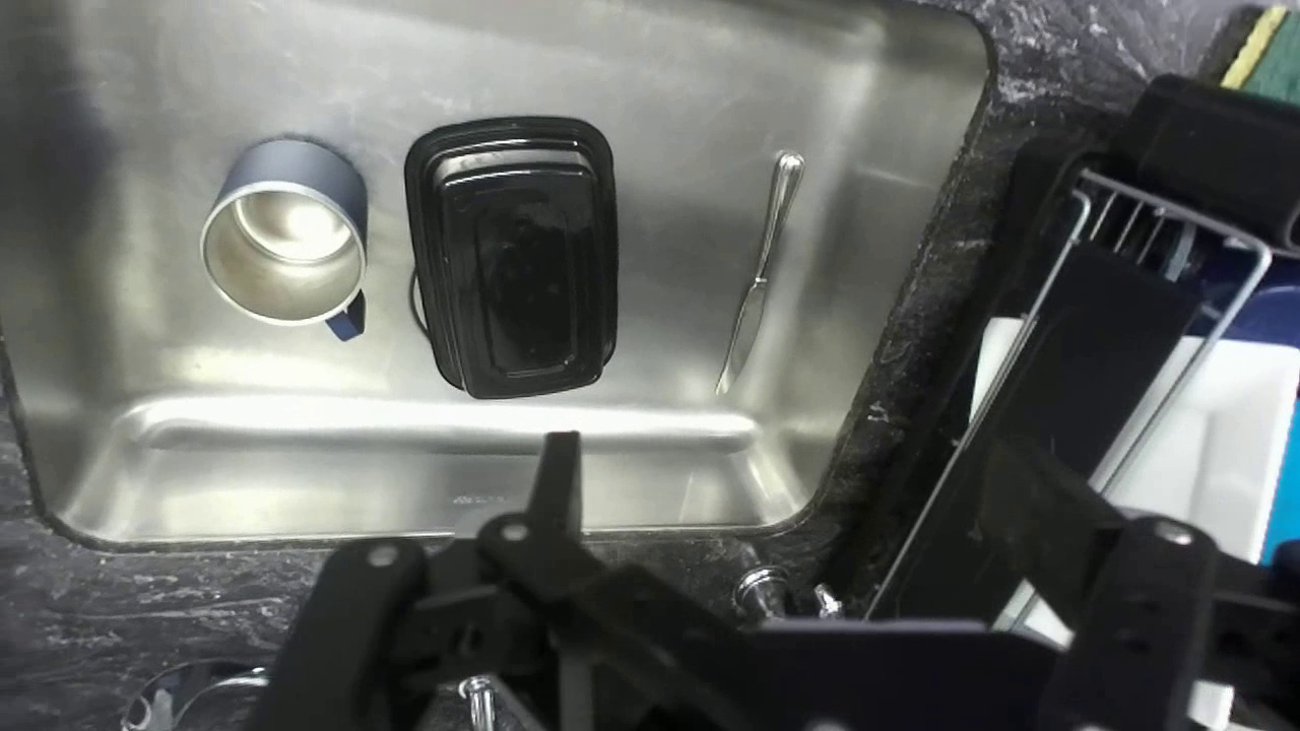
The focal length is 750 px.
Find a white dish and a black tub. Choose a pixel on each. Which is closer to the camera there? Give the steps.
White dish: pixel (1244, 438), depth ≈ 35.4 cm
Black tub: pixel (523, 274), depth ≈ 52.7 cm
Depths: 35.4 < 52.7
Answer: white dish
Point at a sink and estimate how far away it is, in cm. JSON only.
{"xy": [680, 255], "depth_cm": 60.5}
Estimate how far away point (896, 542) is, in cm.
59.0
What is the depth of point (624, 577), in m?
0.096
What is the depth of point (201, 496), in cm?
53.8
